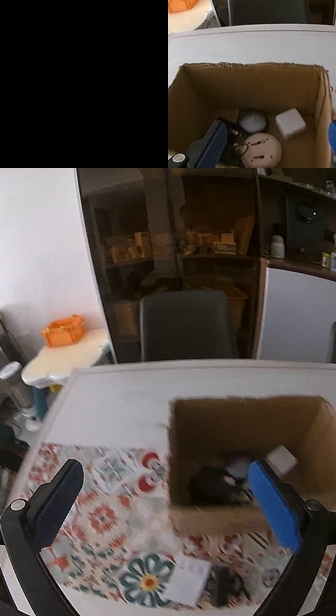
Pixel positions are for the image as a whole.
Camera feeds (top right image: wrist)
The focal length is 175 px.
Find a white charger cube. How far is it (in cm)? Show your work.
Position in the image: (290, 122)
Edge pixels: (278, 129), (302, 117)
Apparent size = √((302 − 278)² + (129 − 117)²) = 27 px
Physical size ≈ 4.7 cm
Depth = focal length × physical size / apparent size = 175 × 4.7 / 27 = 30.5 cm
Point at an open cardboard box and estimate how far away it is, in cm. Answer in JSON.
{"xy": [184, 109], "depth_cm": 27.0}
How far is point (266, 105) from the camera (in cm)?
32.6
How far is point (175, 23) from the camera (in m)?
1.181
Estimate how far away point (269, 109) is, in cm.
33.5
